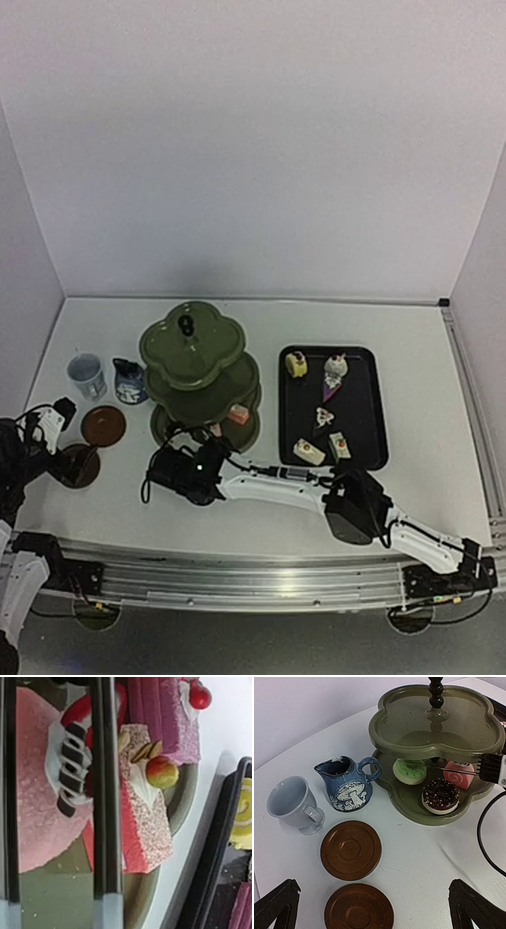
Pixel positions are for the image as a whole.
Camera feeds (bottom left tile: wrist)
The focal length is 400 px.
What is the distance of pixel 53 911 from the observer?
165 millimetres

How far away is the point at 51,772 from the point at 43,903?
0.231ft

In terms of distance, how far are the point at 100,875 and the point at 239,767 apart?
295 millimetres

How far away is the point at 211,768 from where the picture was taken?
345 millimetres

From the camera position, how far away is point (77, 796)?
0.371ft

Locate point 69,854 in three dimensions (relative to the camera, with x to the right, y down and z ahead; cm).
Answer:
(-2.5, 2.4, 17.7)

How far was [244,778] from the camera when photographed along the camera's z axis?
347mm

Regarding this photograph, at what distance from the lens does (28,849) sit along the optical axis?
115 millimetres

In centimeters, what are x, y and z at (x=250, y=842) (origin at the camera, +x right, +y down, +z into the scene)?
(11.0, 3.3, 33.7)

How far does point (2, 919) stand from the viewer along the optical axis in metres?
0.072

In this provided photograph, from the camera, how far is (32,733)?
116 millimetres

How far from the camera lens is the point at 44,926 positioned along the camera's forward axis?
0.521 ft

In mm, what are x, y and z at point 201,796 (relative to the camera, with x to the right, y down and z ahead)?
(62, -6, 321)

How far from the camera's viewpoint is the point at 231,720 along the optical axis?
413mm
